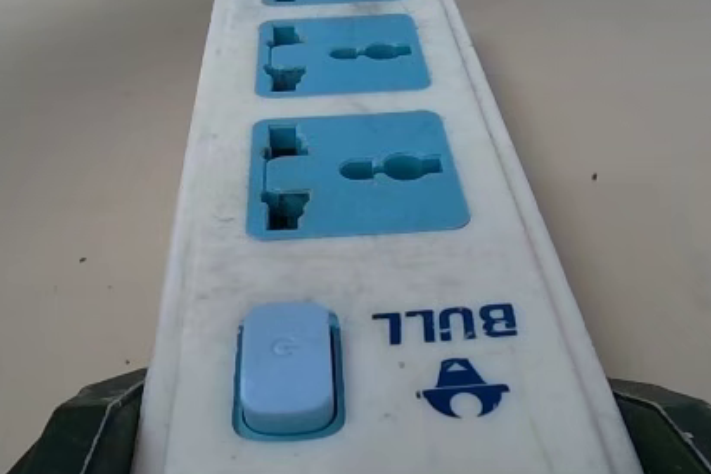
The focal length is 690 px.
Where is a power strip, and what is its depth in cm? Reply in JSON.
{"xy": [381, 422], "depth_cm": 7.4}
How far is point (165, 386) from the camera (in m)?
0.080
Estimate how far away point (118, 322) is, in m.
0.142
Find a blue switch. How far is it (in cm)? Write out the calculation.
Pixel: (284, 365)
Edge pixels: (239, 370), (334, 370)
Apparent size = 334 - 239 = 95 px
Actual size ~ 1.1 cm
Distance = focal length * actual size / apparent size = 690 * 1.1 / 95 = 8.0 cm
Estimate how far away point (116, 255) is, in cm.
15.7
